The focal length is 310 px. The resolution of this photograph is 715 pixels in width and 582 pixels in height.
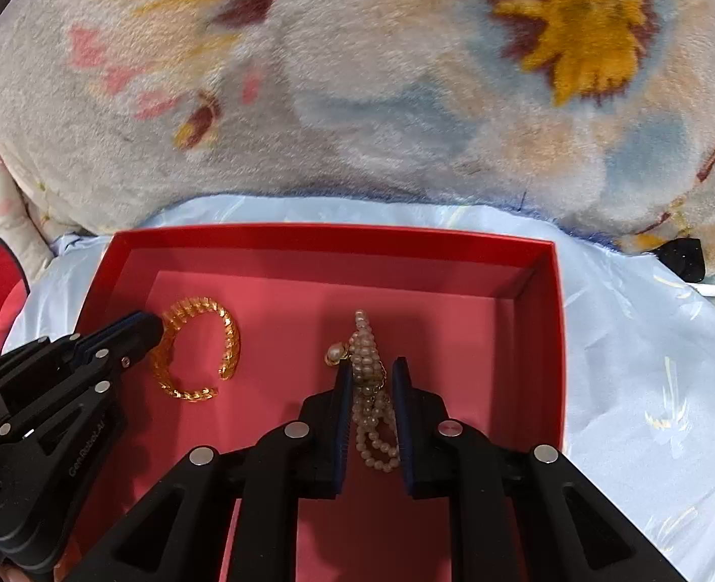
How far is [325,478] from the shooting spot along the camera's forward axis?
6.1 cm

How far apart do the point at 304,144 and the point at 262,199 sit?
6.4 centimetres

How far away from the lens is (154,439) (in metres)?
0.14

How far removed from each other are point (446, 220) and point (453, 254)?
0.172 feet

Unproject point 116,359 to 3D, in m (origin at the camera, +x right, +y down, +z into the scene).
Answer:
(-0.109, 0.030, 0.107)

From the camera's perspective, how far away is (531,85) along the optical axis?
0.298 ft

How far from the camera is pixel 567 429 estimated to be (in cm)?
11.1

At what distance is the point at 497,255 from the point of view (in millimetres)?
110

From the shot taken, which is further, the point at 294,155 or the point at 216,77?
the point at 294,155

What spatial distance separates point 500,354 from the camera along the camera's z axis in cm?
12.8

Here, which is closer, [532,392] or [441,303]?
[532,392]

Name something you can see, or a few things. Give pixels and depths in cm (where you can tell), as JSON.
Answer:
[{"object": "gold chain bracelet", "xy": [220, 326]}, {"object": "plush floral blanket", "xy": [371, 103], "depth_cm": 12.5}, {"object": "blue sheet", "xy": [649, 407]}, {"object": "red box", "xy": [555, 337], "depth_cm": 8.5}, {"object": "pearl bead strand", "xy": [365, 352]}]

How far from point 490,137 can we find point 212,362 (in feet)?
0.60

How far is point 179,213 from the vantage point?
0.23 metres

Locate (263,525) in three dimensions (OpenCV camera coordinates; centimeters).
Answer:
(-1.8, 4.3, 4.4)

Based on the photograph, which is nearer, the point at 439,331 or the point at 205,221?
the point at 439,331

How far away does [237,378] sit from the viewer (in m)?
0.15

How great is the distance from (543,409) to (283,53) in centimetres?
17.3
